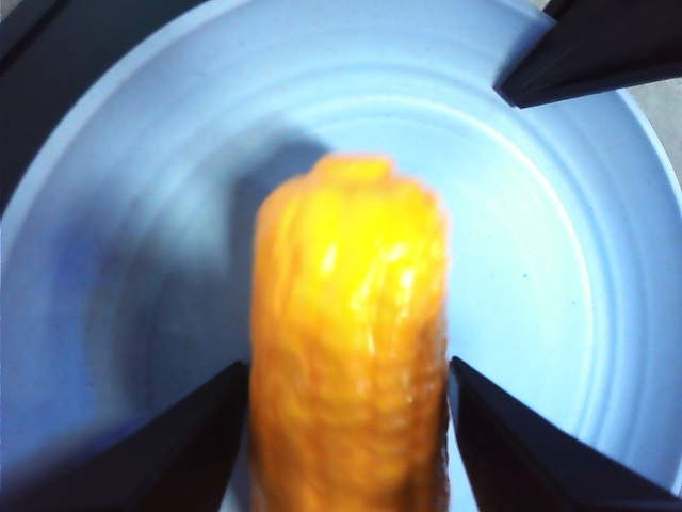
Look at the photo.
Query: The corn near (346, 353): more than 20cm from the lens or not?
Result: No
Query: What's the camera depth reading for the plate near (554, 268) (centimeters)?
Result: The depth is 17.5cm.
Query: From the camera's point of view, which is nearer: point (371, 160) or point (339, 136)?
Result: Point (371, 160) is nearer the lens.
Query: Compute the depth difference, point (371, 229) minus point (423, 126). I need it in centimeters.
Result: My estimate is -5.5cm.
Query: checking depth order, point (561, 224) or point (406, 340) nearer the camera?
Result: The nearer one is point (406, 340).
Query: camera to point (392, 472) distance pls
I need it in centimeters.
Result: Maybe 10.4cm.
